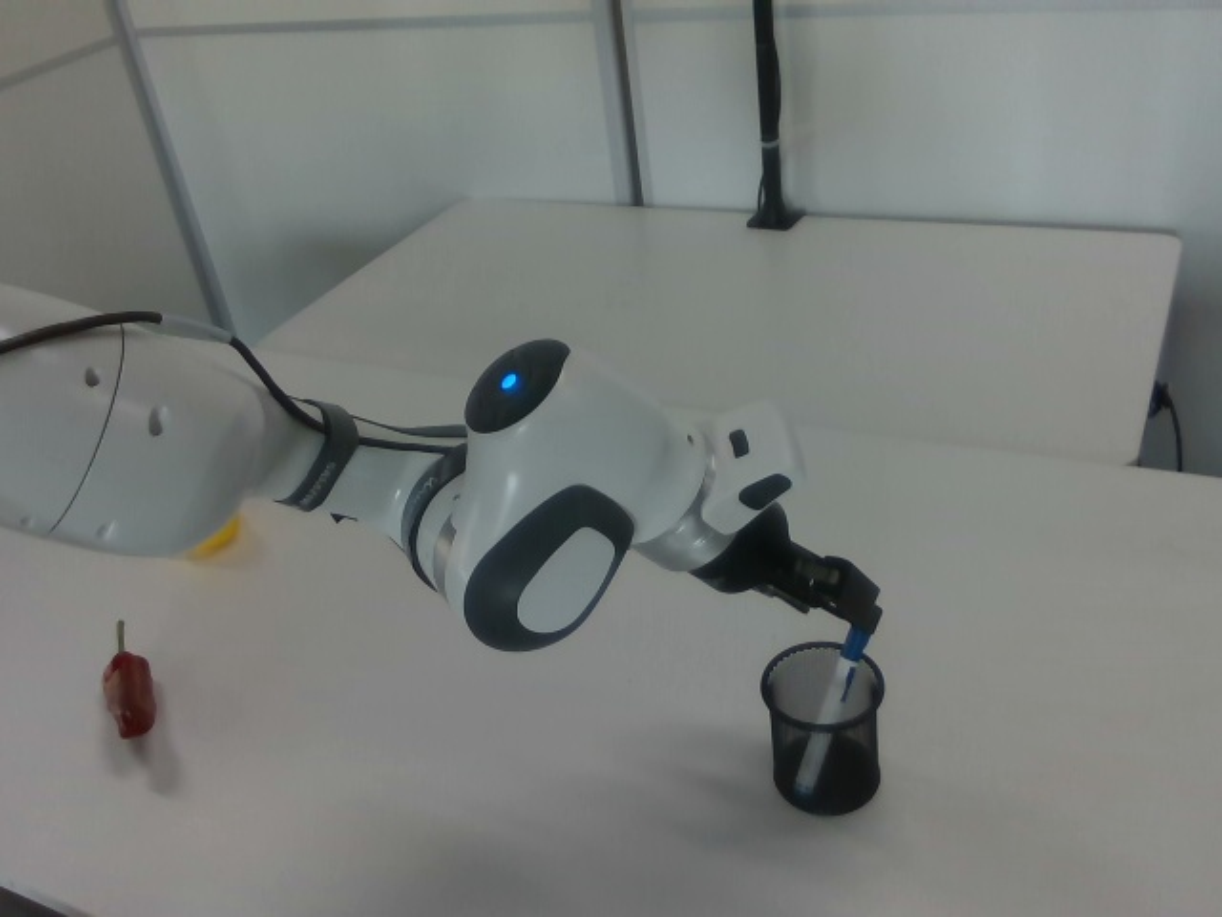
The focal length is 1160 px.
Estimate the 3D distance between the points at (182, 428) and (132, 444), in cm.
2.3
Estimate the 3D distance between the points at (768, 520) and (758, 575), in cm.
3.8
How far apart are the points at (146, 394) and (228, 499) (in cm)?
6.7
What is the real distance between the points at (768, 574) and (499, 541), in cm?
20.5
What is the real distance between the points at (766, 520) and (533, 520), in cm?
17.9
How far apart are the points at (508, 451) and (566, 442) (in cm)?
3.2
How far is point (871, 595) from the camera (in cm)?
79.7
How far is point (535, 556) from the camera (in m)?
0.65
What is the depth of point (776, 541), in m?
0.76
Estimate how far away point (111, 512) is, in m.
0.52
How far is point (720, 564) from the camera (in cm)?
74.6
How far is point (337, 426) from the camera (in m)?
0.69
